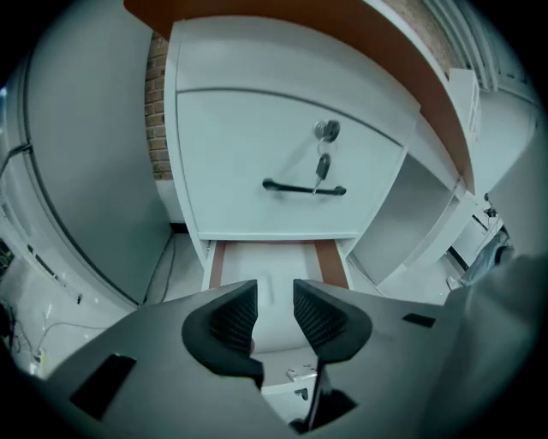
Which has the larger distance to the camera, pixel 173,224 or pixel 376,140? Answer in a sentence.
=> Between pixel 376,140 and pixel 173,224, the one that lies farther from the camera is pixel 173,224.
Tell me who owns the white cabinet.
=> Can't tell from the photo
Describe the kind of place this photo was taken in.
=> Indoors, by white drawer furniture
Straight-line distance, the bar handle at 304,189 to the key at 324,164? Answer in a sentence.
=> Going straight from the bar handle at 304,189 to the key at 324,164 covers 1.7 inches.
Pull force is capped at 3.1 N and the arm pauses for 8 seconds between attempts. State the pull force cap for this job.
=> 3.1 N
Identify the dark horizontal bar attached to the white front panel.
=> It is a handle for pulling the drawer open.
